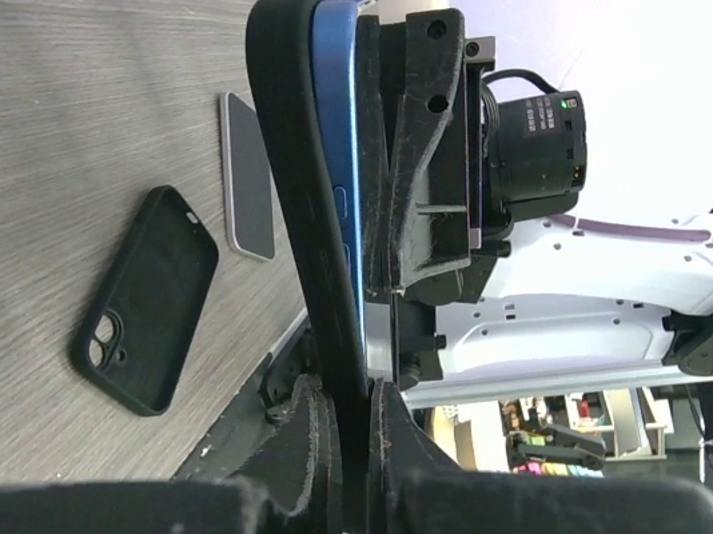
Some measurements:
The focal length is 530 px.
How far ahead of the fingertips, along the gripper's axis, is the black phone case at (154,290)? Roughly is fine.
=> around 0.16 metres
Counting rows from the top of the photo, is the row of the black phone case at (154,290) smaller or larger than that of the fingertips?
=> smaller
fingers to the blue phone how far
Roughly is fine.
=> around 0.09 metres
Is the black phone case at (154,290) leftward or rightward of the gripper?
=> left
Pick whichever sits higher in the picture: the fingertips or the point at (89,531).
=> the fingertips
